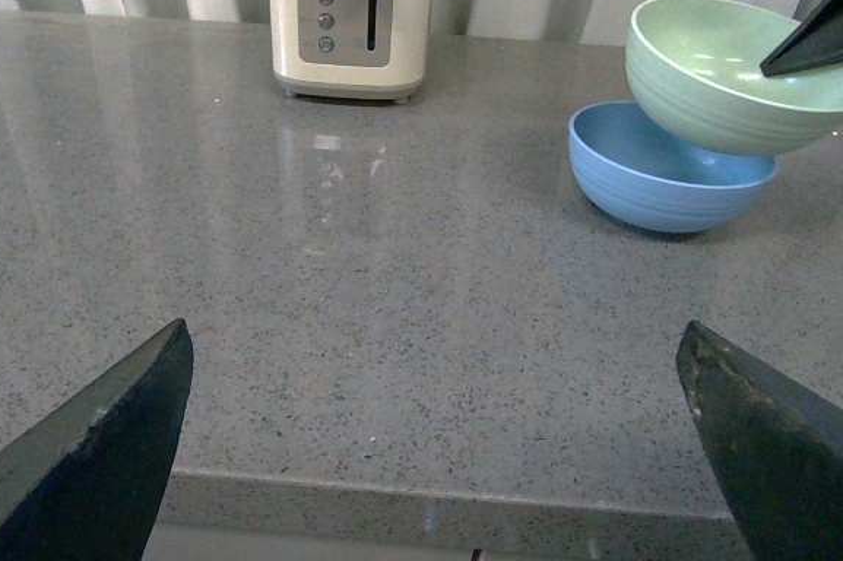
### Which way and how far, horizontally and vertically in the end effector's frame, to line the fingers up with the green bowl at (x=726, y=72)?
It's 24.5 centimetres right and 4.7 centimetres down.

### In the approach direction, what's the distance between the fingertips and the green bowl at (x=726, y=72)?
33.5 centimetres along the approach axis.

